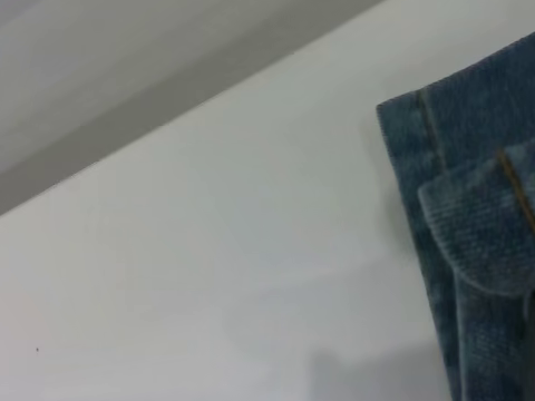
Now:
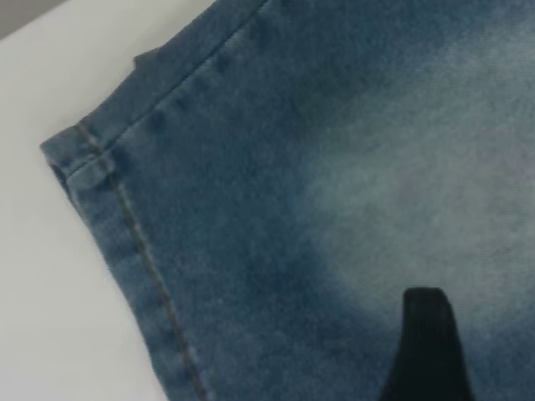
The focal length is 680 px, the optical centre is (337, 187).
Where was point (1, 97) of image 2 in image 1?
[233, 144]
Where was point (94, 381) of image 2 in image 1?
out of view
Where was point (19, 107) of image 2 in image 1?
[251, 155]
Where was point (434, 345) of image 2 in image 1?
on the gripper
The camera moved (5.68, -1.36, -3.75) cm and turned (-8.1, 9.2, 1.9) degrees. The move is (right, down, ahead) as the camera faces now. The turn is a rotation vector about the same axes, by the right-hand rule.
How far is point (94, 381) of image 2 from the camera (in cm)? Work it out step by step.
Same point in image 1: out of view, so can't triangulate
Depth by eye ≈ 28.3 cm
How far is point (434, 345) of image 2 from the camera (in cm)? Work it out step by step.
Same point in image 1: it moves with the camera, so can't triangulate
Depth by eye ≈ 10.3 cm
